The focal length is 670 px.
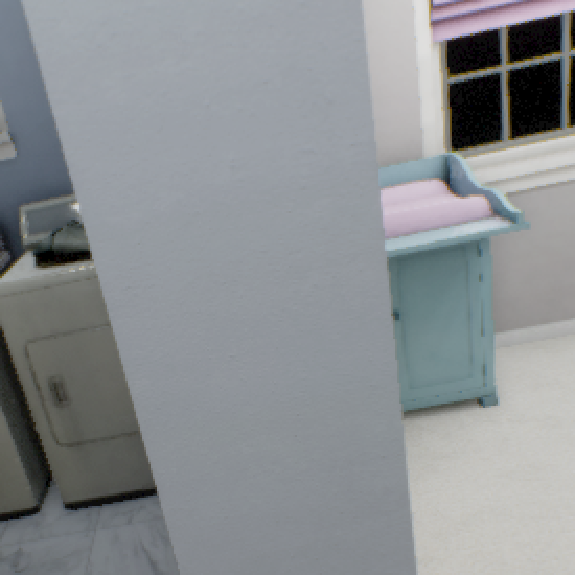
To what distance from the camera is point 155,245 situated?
2.79 feet

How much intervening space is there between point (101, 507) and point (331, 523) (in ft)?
6.04

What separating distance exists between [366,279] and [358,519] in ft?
1.23

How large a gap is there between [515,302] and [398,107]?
3.57ft

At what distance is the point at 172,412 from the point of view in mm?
914

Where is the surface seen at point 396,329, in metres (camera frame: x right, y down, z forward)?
(0.42, 0.19, 2.77)

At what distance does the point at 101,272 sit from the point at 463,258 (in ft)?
6.81

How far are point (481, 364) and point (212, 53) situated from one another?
7.59ft

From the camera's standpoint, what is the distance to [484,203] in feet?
8.39

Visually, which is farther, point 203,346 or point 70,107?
point 203,346

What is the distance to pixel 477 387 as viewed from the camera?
9.47ft

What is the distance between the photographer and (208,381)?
908 mm

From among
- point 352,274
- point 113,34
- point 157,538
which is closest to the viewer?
point 113,34

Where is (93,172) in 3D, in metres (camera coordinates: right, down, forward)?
(-0.24, -0.14, 0.82)

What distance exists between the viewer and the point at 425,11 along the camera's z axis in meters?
2.99

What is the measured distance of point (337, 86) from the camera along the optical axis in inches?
32.6

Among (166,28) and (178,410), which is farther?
(178,410)

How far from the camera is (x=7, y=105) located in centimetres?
285

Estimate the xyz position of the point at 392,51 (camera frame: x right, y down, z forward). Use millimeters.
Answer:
(402, -943, 3014)

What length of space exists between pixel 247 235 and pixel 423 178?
227 centimetres

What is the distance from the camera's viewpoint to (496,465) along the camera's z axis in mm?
2498

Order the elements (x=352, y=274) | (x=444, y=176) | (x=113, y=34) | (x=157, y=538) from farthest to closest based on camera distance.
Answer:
(x=444, y=176) > (x=157, y=538) > (x=352, y=274) > (x=113, y=34)
